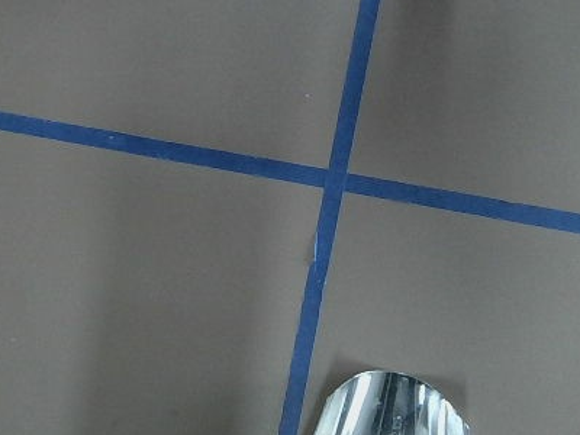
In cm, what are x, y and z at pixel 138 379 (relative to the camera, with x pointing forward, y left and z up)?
(36.1, 8.2, -8.8)

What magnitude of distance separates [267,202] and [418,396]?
12.6 centimetres

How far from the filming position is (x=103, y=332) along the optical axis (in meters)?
0.362

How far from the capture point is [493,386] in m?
0.349

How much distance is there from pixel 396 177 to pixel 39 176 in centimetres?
19.3

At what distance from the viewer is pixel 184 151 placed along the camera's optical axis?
358 millimetres

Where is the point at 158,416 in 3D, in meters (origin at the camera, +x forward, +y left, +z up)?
(0.360, 0.071, -0.108)

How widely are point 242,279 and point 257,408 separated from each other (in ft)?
0.227

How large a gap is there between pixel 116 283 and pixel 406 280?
0.509ft

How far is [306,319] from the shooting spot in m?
0.355

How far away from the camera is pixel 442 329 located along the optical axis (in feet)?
1.150

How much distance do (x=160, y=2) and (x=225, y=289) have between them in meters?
0.158

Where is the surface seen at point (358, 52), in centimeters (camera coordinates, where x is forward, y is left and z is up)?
(35.1, -3.6, 8.6)

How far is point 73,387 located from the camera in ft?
1.192

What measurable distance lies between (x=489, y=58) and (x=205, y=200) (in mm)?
165

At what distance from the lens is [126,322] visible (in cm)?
36.1

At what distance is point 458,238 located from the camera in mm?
349

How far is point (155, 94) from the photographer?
359 mm
